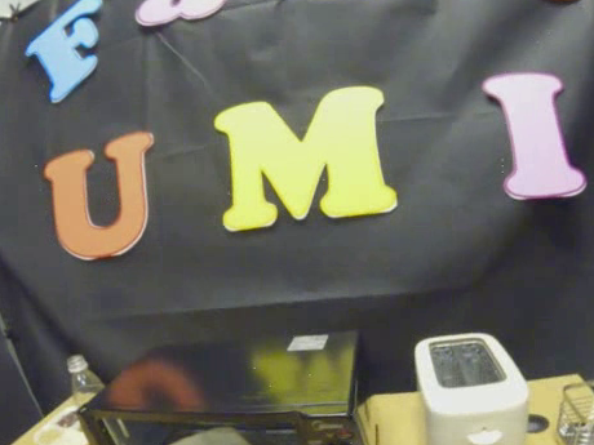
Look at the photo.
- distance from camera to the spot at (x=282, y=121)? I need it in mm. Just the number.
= 836
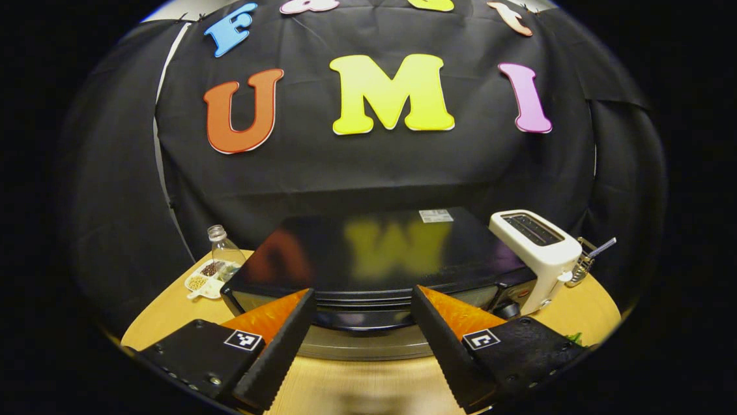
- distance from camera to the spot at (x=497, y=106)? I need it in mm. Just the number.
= 469
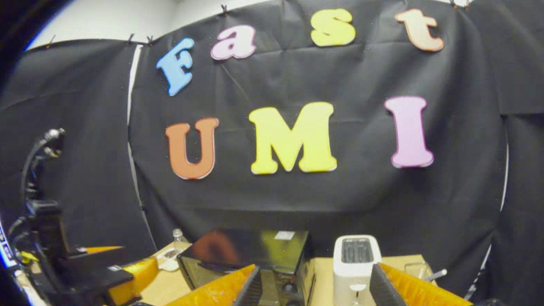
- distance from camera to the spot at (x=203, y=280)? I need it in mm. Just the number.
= 472
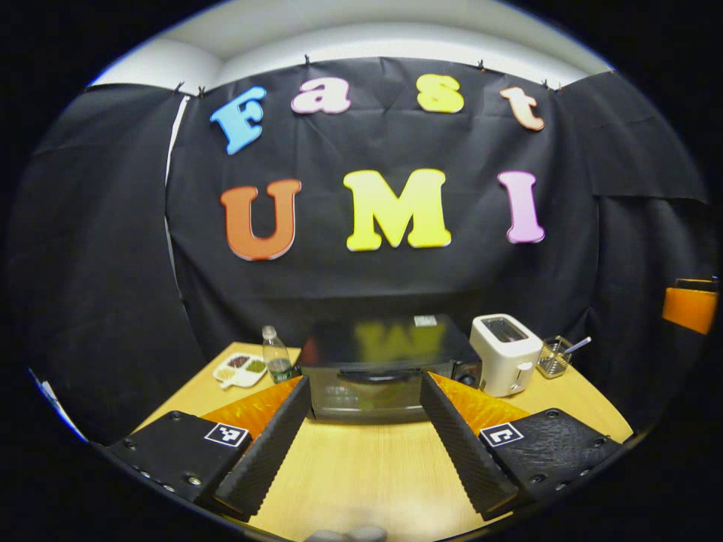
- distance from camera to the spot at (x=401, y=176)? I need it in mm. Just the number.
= 707
